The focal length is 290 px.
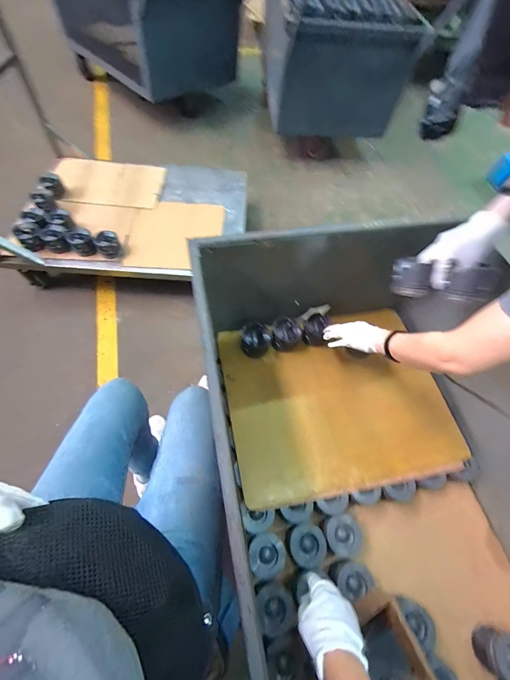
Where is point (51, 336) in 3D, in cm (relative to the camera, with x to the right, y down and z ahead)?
(-91.7, -1.7, 132.4)

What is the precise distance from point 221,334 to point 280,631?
0.732 metres

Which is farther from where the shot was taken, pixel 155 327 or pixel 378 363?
pixel 155 327

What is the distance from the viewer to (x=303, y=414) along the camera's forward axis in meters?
0.832

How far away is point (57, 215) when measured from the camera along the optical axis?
4.125ft

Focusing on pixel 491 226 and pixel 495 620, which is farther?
pixel 495 620

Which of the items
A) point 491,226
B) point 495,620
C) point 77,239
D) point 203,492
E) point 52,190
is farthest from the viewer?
point 52,190

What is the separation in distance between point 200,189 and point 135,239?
40.8 centimetres

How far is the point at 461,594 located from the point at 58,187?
203.8cm

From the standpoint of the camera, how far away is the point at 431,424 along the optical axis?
806 millimetres

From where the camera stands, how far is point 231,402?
2.748ft

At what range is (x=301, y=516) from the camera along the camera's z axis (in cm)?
73.5

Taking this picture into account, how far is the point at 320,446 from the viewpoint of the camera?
79.9 cm

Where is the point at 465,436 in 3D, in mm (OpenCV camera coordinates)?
(602, 275, 838)

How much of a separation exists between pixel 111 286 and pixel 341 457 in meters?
1.143

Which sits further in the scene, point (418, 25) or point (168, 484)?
point (418, 25)

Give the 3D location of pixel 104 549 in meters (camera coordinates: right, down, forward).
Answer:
(-0.154, 0.214, 0.299)

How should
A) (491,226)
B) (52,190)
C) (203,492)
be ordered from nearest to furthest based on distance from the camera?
(203,492) → (491,226) → (52,190)

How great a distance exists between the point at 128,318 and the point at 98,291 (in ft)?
0.554

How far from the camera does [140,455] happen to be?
776mm

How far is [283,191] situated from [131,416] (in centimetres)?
177.3

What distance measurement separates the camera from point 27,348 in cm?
126.1

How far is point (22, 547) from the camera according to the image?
263 millimetres
